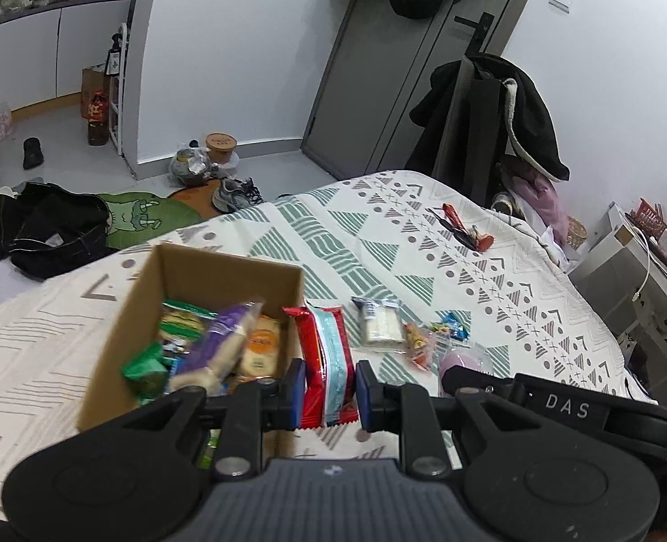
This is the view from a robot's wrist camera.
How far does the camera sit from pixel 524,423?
7.1 cm
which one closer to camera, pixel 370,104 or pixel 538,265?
pixel 538,265
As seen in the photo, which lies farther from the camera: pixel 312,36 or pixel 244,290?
pixel 312,36
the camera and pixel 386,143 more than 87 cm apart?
yes
